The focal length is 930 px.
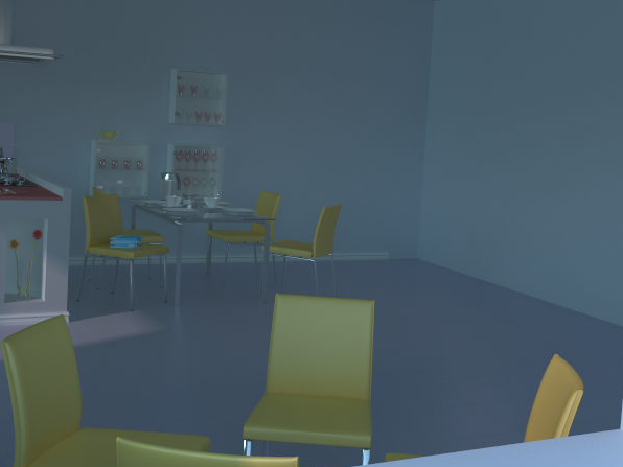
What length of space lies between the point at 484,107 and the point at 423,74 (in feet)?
3.39

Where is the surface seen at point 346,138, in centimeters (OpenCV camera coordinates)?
(32, -88, 853)

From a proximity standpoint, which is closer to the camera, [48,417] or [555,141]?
[48,417]

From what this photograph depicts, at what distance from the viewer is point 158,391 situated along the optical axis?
14.4 ft

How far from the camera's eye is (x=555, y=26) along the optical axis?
7.12 m

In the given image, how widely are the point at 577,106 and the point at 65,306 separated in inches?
154

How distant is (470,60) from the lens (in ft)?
26.7

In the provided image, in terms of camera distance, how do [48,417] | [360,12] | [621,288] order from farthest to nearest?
[360,12], [621,288], [48,417]

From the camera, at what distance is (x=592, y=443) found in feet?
5.96

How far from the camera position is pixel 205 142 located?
26.1 feet

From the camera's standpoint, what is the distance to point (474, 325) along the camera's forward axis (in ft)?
20.2

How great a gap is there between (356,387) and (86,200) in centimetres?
352

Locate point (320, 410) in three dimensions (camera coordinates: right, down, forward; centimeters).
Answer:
(3, 57, 303)

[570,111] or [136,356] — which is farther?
[570,111]

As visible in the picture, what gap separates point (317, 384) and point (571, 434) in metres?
1.46

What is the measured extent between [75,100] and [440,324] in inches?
136

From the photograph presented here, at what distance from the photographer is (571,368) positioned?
244cm

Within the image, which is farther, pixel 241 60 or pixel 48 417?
pixel 241 60

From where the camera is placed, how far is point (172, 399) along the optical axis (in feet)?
14.0

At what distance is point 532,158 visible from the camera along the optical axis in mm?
7321

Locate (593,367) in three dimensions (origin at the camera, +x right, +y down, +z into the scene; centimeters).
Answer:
(160, 76, 524)

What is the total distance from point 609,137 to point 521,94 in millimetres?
1149

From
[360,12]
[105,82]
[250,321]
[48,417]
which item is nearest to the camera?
[48,417]
